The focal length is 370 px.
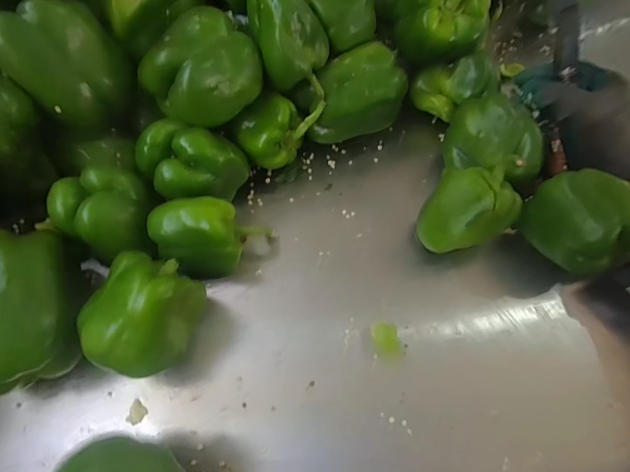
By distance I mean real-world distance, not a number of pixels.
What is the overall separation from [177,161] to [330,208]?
0.159 m

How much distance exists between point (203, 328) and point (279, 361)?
0.074 metres

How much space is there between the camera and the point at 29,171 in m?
0.351

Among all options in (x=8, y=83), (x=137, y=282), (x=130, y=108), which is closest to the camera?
(x=137, y=282)

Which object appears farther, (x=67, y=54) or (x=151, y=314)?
(x=67, y=54)

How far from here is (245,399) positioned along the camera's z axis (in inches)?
11.97

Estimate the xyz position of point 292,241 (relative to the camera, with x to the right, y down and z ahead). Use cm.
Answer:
(-2.3, 0.6, 37.2)

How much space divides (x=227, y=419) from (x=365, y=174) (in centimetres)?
28.1

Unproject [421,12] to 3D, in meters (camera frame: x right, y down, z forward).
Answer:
(0.109, -0.231, 0.379)

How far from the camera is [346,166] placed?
0.421 metres

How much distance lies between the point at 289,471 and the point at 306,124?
0.313m

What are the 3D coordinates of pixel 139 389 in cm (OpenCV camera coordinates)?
(-14.6, 12.8, 30.5)

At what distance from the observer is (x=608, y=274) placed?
338 millimetres

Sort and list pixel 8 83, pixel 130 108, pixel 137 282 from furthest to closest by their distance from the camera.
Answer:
1. pixel 130 108
2. pixel 8 83
3. pixel 137 282

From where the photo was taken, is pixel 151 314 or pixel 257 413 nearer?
pixel 151 314

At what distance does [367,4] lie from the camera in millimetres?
368

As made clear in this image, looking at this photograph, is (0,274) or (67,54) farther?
(67,54)

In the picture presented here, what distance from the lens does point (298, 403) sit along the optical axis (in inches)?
12.07

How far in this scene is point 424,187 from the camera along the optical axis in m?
0.412

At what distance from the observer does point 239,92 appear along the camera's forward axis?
0.337 metres

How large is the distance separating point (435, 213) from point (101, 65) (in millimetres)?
328

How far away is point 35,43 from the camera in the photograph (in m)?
0.288

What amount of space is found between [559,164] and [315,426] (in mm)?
363
